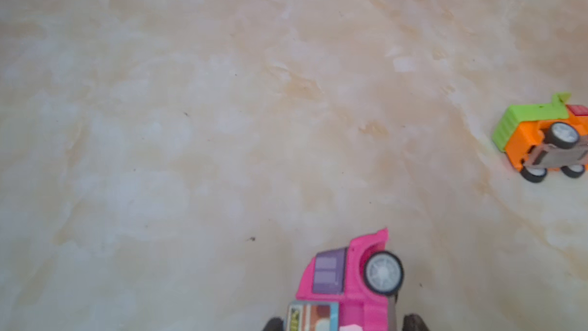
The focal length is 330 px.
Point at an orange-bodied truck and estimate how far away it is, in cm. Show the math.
Pixel: (553, 135)
Edges: (519, 171), (580, 106)
Apparent size = √((580 - 519)² + (171 - 106)²) = 89 px
Actual size ≈ 4.4 cm
Depth = focal length × actual size / apparent size = 330 × 4.4 / 89 = 16.3 cm
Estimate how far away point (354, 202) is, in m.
0.155
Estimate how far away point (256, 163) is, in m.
0.162
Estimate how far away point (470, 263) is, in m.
0.144
